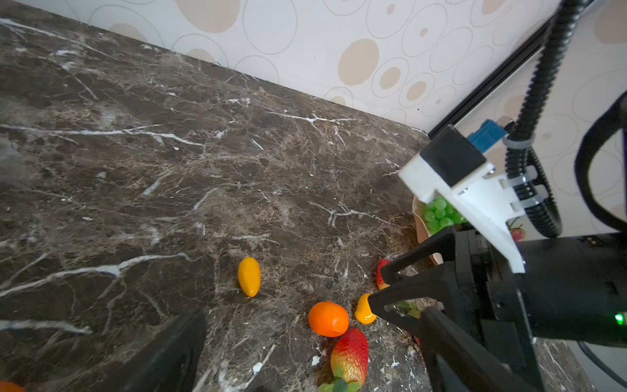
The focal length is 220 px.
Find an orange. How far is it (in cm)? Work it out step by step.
Pixel: (327, 315)
Opposite edges: (309, 311), (347, 327)
Span in the image = √((347 - 309)² + (327 - 311)²) = 41 px
Real span ≈ 4.4 cm
Distance from the camera = focal length × real span / span in the image = 220 × 4.4 / 41 = 23.6 cm
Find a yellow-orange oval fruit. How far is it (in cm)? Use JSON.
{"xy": [249, 272], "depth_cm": 23.3}
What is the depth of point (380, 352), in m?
0.277
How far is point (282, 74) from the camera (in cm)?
50.4
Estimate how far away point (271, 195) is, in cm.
32.9
